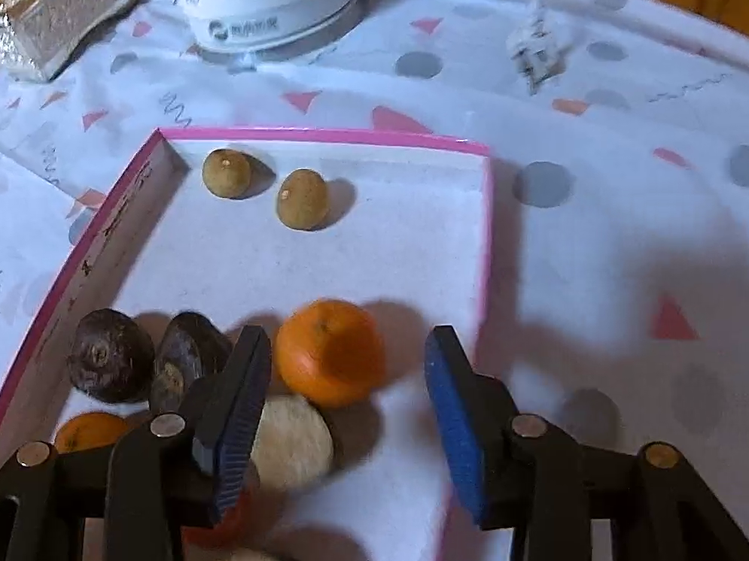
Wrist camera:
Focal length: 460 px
Horizontally, relative to the fruit at [304, 192], is the silver tissue box at [49, 9] left or right in the picture?
Options: right | left
left

In the photo, is the silver tissue box at [49, 9] further right or further left than the orange at [329, 352]?
Options: left | right
left

to bring the fruit at [304, 192] to the silver tissue box at [49, 9], closer to camera or farther from camera?
Options: closer | farther
farther

